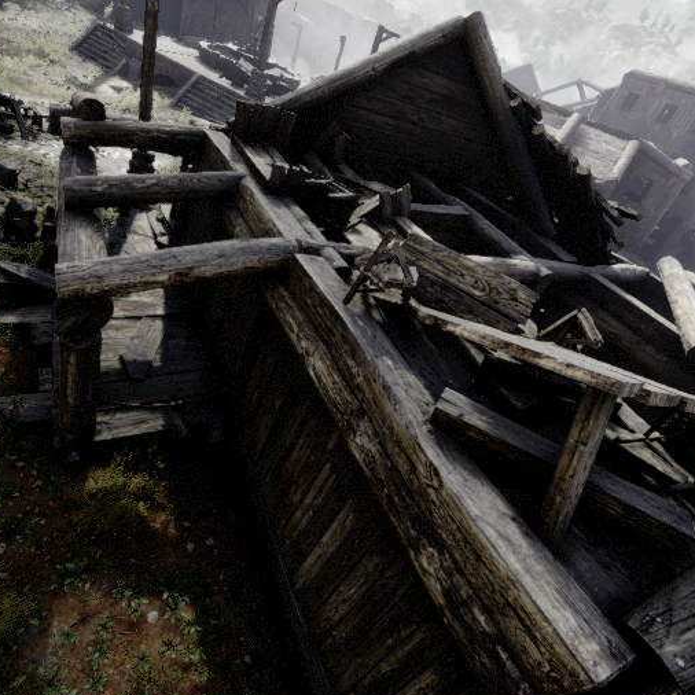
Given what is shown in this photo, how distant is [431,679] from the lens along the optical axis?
11.0ft

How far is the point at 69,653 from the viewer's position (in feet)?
13.8

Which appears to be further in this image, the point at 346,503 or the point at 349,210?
the point at 349,210

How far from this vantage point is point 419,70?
30.4ft

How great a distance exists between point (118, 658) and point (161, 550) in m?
1.17

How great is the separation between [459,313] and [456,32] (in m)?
7.15

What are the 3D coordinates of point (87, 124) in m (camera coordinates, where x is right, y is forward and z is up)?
(-4.31, 7.06, 3.69)

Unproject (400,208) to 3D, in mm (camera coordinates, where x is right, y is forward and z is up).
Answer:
(899, 7557, 2406)

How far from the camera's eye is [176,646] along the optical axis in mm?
4594

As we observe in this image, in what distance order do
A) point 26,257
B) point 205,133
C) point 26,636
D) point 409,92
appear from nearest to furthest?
point 26,636 < point 205,133 < point 26,257 < point 409,92

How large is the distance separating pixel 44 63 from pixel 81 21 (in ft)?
50.5

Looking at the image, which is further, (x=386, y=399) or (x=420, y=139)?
(x=420, y=139)

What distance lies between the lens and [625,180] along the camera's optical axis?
18.4 metres

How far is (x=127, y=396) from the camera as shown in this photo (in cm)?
646

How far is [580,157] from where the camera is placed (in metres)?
17.3

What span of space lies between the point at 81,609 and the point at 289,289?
402cm

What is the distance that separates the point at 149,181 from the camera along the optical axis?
19.8 ft

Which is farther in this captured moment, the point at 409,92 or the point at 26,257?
the point at 409,92

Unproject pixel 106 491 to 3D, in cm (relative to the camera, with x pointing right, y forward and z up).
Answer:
(-305, 548, -181)

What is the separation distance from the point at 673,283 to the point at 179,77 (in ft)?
76.9

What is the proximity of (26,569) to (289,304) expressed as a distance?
12.9 feet

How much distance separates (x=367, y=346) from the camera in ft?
13.5

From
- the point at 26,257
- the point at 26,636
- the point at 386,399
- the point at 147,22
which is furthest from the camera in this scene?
the point at 147,22
